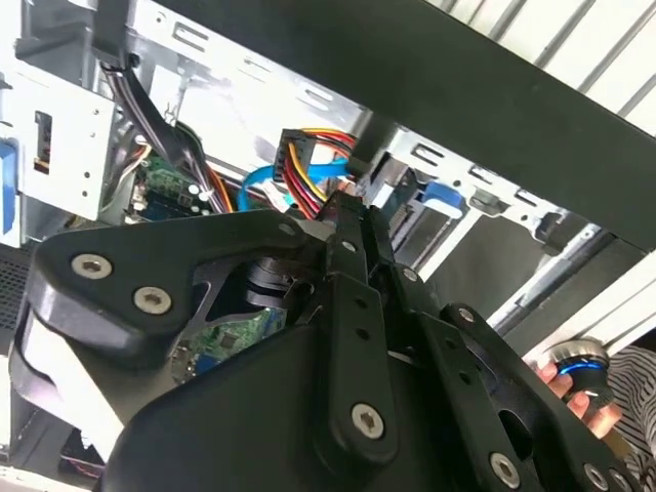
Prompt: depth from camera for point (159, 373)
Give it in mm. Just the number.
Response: 72

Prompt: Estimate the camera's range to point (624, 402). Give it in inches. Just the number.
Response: 27.0

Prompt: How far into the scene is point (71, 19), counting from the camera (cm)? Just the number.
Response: 15.9

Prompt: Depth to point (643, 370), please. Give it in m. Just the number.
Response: 0.650

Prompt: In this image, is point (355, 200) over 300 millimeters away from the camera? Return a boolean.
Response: False

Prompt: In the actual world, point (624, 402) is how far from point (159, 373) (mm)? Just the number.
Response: 855

